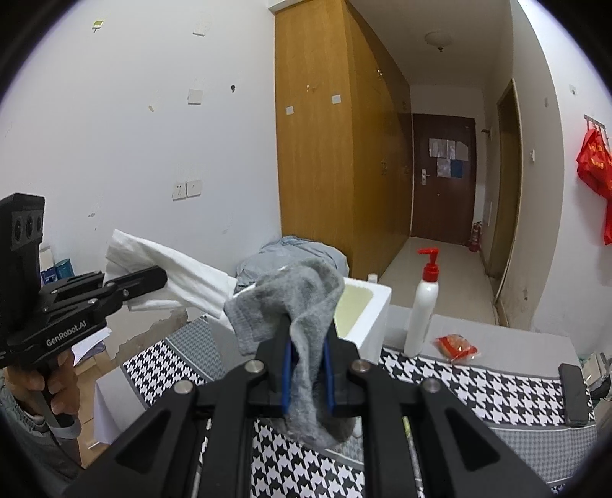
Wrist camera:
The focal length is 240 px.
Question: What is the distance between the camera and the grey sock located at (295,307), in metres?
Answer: Approx. 0.113 m

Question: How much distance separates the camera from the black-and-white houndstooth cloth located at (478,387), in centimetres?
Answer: Approx. 27.4 cm

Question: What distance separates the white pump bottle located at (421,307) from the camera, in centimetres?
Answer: Approx. 34.1 cm

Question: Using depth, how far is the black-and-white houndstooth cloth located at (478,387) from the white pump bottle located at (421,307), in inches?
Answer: Approx. 7.4 in

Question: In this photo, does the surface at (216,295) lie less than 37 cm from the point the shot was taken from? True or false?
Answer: True

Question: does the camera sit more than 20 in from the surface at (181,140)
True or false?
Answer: True

